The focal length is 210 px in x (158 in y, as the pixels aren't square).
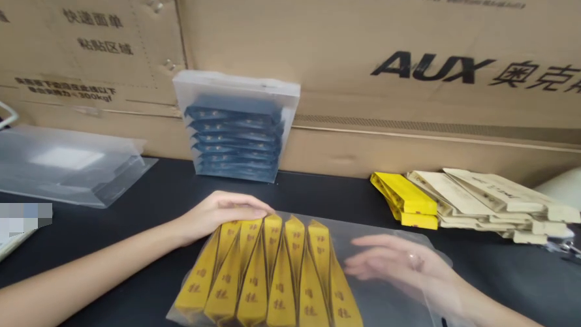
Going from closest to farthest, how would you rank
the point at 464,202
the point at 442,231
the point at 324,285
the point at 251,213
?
the point at 324,285
the point at 251,213
the point at 464,202
the point at 442,231

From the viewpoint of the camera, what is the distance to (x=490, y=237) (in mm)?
372

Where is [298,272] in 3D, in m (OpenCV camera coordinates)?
(0.007, 0.141, 0.198)

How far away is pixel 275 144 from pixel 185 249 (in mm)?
217

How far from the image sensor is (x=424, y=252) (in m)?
0.242

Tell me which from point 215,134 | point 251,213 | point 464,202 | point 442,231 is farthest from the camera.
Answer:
point 442,231

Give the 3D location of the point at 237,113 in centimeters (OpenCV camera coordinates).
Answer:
(-6.9, -8.5, 26.1)

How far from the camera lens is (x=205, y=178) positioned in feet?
1.255

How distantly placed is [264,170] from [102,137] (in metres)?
0.293

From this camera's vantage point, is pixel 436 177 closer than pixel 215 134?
No

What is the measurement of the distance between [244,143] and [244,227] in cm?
15.5

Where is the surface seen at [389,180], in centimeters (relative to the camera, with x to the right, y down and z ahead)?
(18.3, 4.1, 40.7)

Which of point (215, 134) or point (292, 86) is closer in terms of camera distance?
point (292, 86)

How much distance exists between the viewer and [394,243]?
24.7 centimetres

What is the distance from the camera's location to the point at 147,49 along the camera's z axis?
9.81 inches

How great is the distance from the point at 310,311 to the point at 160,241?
0.166 m

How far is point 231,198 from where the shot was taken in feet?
0.836

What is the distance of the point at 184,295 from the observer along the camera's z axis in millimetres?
160

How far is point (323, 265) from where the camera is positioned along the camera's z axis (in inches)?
8.17

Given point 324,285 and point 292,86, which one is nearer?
point 324,285

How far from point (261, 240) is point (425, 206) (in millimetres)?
276

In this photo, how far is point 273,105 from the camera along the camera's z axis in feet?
0.841

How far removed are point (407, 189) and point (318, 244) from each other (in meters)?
0.234
